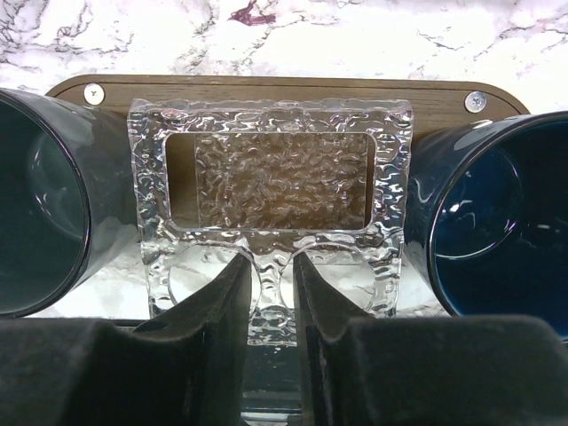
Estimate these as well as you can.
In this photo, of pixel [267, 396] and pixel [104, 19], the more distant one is pixel [267, 396].
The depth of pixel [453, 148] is 5.3 inches.
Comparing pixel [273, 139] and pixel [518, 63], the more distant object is pixel [518, 63].
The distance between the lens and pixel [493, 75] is 8.5 inches.
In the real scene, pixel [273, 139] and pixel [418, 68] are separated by 5.3 inches, point to point.
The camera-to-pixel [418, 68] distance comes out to 8.5 inches.
